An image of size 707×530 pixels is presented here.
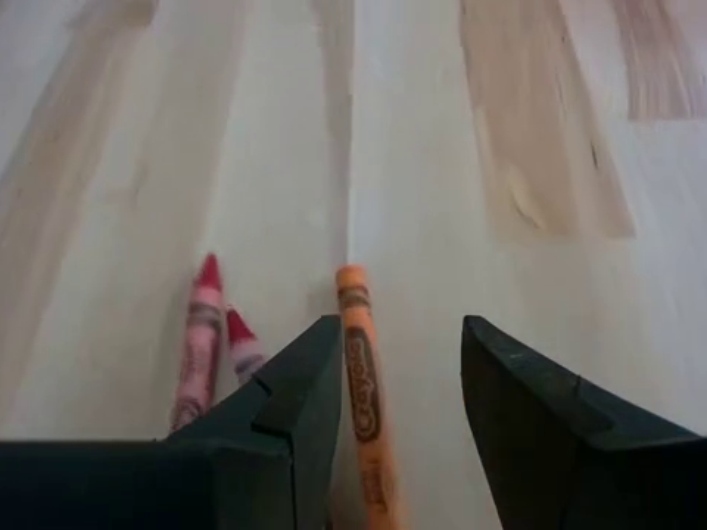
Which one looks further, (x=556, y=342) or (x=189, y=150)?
(x=189, y=150)

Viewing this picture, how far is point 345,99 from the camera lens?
0.177 m

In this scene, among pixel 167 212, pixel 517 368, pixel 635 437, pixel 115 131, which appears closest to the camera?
pixel 635 437

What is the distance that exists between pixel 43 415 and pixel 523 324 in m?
0.130

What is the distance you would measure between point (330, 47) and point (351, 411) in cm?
14.5

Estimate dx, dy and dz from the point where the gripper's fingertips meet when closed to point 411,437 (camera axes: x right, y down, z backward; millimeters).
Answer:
(1, 24, -8)

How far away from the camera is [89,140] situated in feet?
0.577

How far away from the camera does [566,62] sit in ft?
0.592

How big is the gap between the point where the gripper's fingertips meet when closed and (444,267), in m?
0.038

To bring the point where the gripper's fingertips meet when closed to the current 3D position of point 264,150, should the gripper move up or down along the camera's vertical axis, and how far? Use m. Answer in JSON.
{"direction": "up", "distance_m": 0.058}

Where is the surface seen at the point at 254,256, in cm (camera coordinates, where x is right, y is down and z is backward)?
(-3.0, -0.2, -14.6)

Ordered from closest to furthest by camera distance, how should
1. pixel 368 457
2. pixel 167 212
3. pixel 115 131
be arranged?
pixel 368 457
pixel 167 212
pixel 115 131

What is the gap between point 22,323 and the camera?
140 mm

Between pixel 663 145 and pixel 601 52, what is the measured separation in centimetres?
5.0

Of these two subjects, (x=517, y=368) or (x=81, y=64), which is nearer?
(x=517, y=368)

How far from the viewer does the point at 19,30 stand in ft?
0.702

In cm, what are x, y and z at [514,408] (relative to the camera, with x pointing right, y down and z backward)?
(2.6, 2.4, -7.8)

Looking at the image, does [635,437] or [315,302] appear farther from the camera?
[315,302]

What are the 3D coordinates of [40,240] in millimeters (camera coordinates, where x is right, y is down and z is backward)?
(-100, -8, -155)

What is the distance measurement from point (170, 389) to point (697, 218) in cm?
16.1

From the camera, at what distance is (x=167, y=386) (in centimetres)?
12.8

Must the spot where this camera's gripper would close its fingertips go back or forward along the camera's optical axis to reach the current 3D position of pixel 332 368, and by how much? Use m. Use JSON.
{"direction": "back", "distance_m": 0.025}

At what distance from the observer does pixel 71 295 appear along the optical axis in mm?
144

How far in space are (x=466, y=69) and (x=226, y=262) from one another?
0.380 ft

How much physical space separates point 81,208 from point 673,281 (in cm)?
18.5

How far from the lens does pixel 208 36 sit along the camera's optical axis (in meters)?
0.202

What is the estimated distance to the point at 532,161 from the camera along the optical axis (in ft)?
0.516
